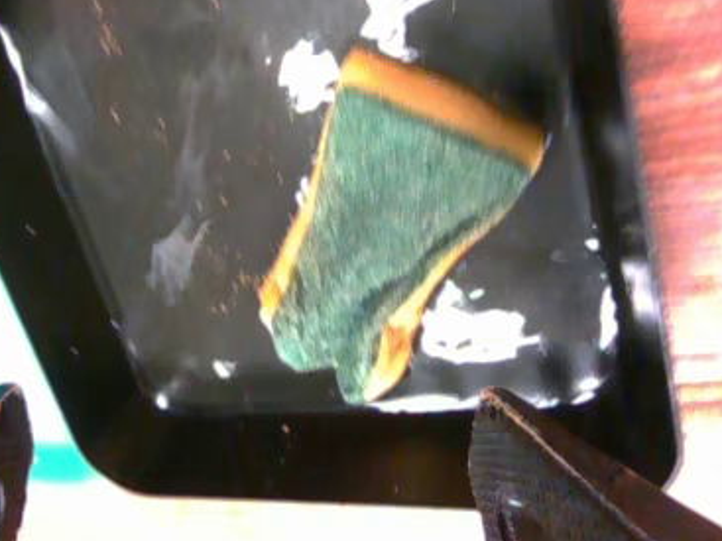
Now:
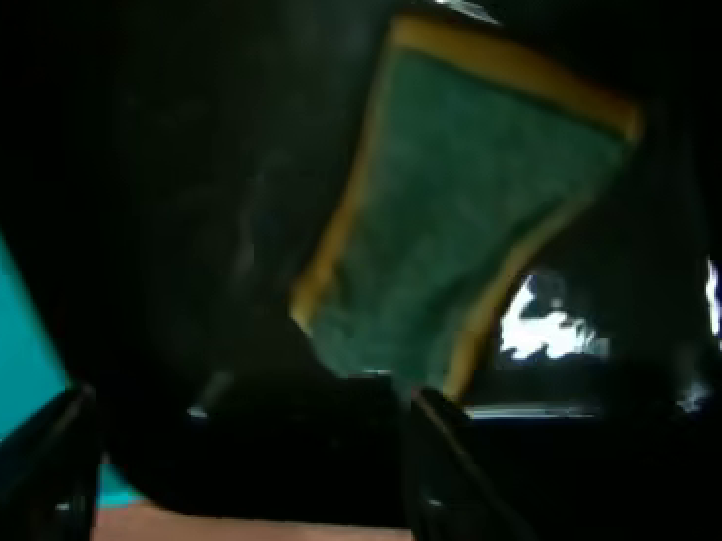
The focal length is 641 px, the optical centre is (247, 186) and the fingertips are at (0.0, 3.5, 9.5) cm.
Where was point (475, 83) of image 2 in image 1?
[405, 117]
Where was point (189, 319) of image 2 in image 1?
[157, 314]
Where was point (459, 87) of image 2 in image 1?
[392, 120]
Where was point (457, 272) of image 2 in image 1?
[389, 277]
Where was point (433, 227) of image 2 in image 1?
[370, 238]
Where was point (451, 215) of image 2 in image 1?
[385, 228]
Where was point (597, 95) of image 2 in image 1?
[507, 129]
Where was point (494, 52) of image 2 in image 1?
[424, 90]
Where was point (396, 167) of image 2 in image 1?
[339, 185]
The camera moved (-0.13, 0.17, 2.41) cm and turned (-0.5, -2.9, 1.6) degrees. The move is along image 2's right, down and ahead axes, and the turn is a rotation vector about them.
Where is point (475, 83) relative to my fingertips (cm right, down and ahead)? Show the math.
Match in image 1: (405, 117)
Lens distortion: small
Without the rotation = (405, 117) rotated by (0.5, 2.9, -1.6) degrees = (438, 105)
Shift in x = 438 - 475 = -37 px
Pixels from centre = 438 - 247 = 191 px
Depth = (focal length · move right - pixels from centre · move ahead) / shift = (641 · (-0.13) - 191 · 2.41) / (-37) = (-83.33 - 460.31) / (-37) = -543.64 / (-37) = 14.7 cm
Right of the camera = (x - centre x) · depth / focal length = (475 - 247) · 14.7 / 641 = 5.2 cm
Down from the camera = (y - centre y) · depth / focal length = (83 - 186) · 14.7 / 641 = -2.4 cm
From the fingertips = (right, down, depth) - fingertips = (5.2, -2.4, 14.7) - (0.0, 3.5, 9.5) = (5.2, -5.9, 5.2) cm
Between the fingers? no
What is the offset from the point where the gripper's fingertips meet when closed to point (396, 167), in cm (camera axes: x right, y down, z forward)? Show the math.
Match in image 1: (339, 185)
Lens distortion: small
Without the rotation = (339, 185) rotated by (0.5, 2.9, -1.6) degrees = (372, 176)
Shift in x = 372 - 396 = -24 px
Pixels from centre = 372 - 247 = 125 px
Depth = (focal length · move right - pixels from centre · move ahead) / shift = (641 · (-0.13) - 125 · 2.41) / (-24) = (-83.33 - 301.25) / (-24) = -384.58 / (-24) = 16.0 cm
Right of the camera = (x - centre x) · depth / focal length = (396 - 247) · 16.0 / 641 = 3.7 cm
Down from the camera = (y - centre y) · depth / focal length = (167 - 186) · 16.0 / 641 = -0.5 cm
From the fingertips = (right, down, depth) - fingertips = (3.7, -0.5, 16.0) - (0.0, 3.5, 9.5) = (3.7, -4.0, 6.5) cm
Between the fingers? no
